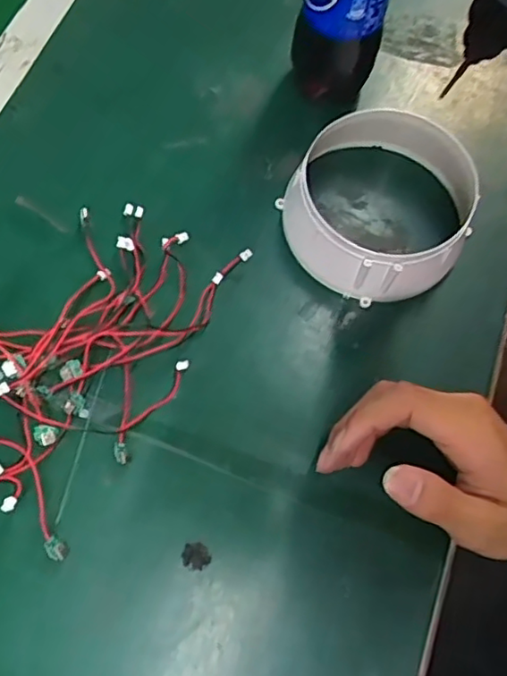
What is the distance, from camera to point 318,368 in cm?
41.3

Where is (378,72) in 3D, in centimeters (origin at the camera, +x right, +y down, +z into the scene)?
(9.7, -20.5, 47.4)

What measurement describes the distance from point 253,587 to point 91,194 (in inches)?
11.10

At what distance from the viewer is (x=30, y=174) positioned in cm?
44.3

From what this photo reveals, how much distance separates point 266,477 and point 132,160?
9.81 inches

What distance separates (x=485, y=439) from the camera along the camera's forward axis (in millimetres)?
319

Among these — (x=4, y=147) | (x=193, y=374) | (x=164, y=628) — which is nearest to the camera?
(x=164, y=628)

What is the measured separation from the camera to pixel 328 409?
0.403 meters

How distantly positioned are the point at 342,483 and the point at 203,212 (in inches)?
8.15

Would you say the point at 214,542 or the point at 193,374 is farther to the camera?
the point at 193,374

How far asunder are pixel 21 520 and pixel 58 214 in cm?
20.8

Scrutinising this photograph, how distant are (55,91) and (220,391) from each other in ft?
0.847

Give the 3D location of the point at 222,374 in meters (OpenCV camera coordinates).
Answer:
(-0.021, 0.023, 0.407)

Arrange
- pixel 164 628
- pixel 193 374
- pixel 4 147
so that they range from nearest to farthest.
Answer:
pixel 164 628
pixel 193 374
pixel 4 147

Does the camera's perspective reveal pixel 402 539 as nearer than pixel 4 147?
Yes

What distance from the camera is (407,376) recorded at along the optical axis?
41.5 cm

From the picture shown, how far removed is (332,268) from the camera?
1.333 ft

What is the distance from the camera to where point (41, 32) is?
1.608ft

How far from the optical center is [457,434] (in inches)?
12.39

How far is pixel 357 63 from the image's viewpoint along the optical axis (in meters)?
0.441

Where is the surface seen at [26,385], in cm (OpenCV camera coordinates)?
(-13.8, 2.9, 37.3)

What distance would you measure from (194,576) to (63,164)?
0.977ft

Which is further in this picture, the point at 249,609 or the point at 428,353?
the point at 428,353
